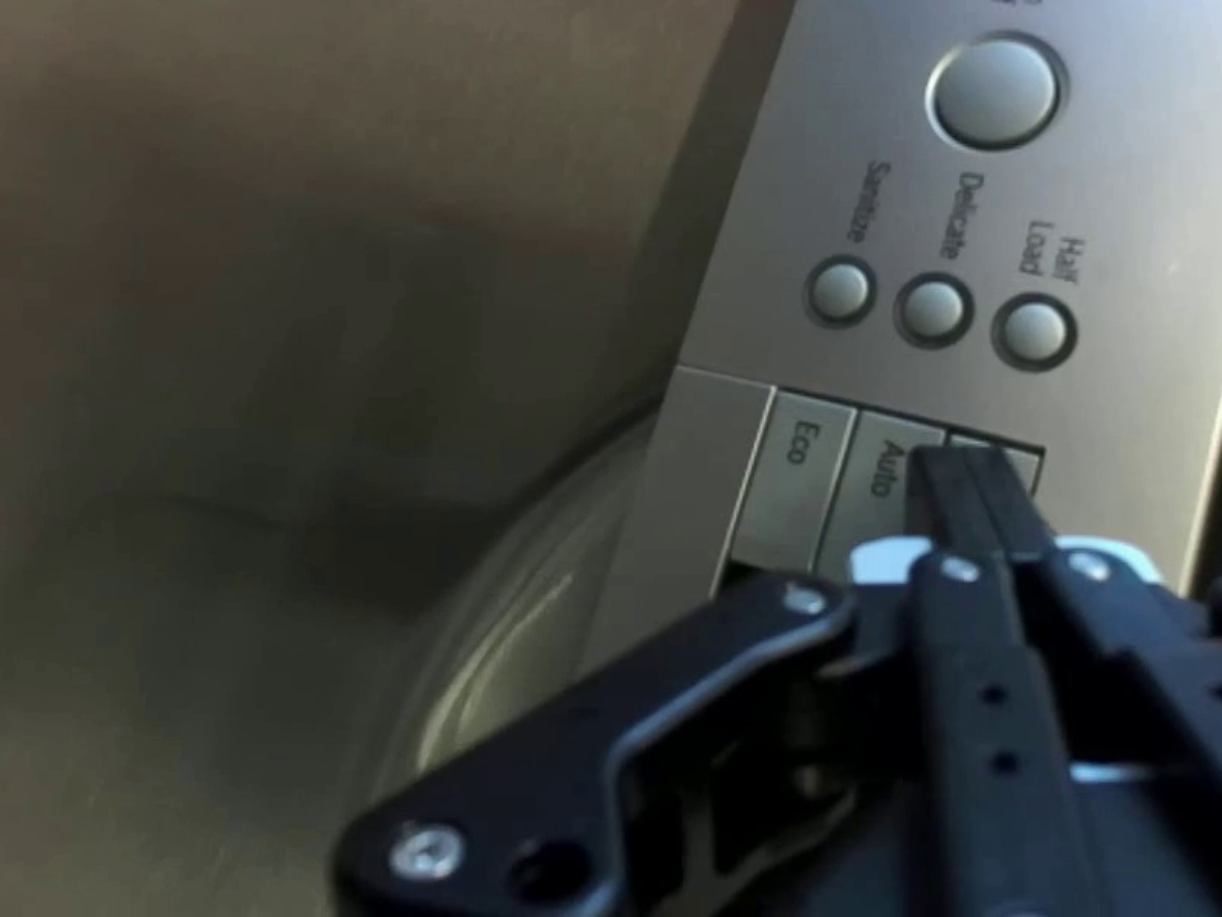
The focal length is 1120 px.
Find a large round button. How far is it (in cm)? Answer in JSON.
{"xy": [996, 86], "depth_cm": 19.6}
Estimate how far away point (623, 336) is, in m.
0.224
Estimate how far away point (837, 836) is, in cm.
9.0
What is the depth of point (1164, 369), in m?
0.177
